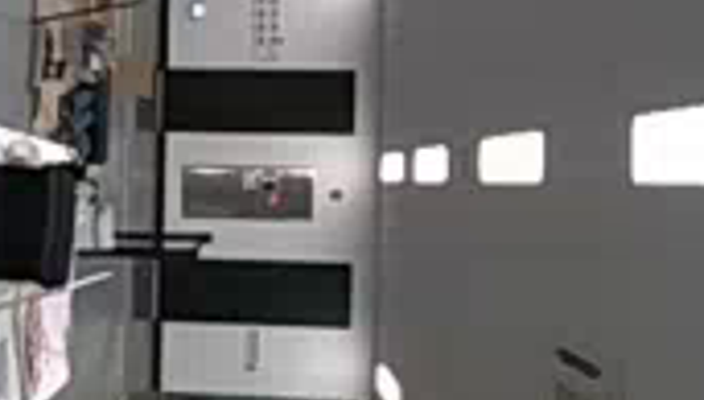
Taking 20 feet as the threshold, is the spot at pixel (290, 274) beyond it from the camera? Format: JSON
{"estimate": true}
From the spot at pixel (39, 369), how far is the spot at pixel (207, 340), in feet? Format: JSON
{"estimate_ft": 24.9}
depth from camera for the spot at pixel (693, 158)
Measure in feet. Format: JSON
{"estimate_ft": 11.1}
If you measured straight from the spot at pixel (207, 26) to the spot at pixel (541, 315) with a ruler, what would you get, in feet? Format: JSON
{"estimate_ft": 17.3}
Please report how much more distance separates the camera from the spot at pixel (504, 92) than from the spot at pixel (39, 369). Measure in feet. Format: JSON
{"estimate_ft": 11.8}
